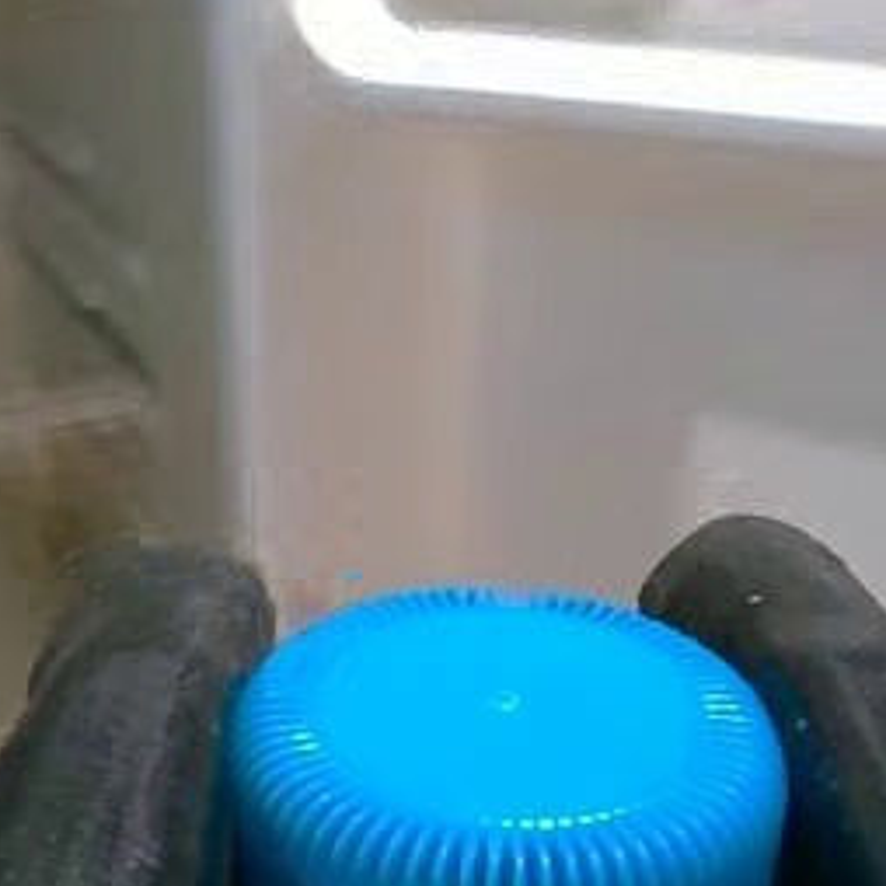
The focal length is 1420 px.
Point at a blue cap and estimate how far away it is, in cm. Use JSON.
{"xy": [507, 793], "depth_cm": 6.9}
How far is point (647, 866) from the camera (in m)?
0.066
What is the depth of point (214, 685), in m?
0.077
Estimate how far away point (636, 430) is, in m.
0.383
